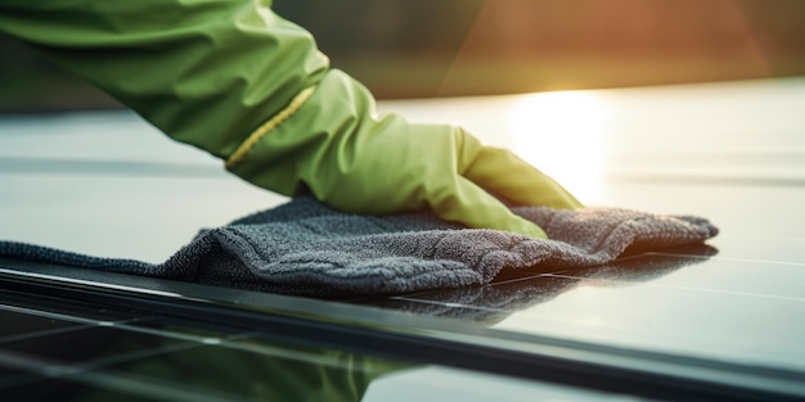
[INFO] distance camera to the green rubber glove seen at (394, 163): 1.4 metres
